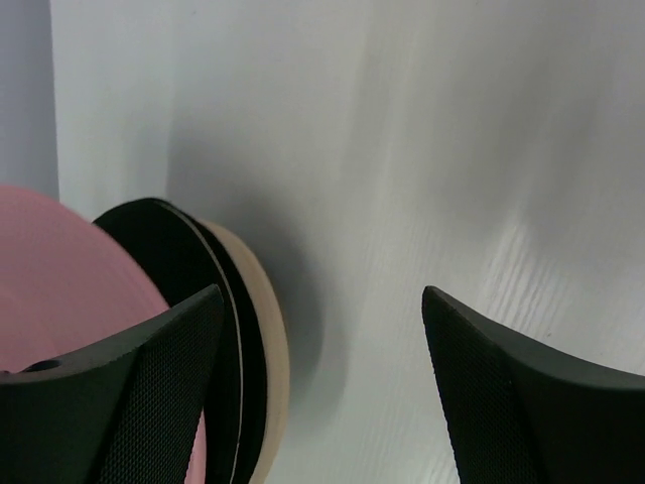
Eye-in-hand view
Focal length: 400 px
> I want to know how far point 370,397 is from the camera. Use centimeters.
30.7 cm.
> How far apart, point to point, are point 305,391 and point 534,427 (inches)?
11.9 in.
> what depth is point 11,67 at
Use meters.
0.522 m.
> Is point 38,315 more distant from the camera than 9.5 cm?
Yep.
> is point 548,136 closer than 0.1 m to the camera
Nope.
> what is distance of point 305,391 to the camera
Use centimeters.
34.9 cm.
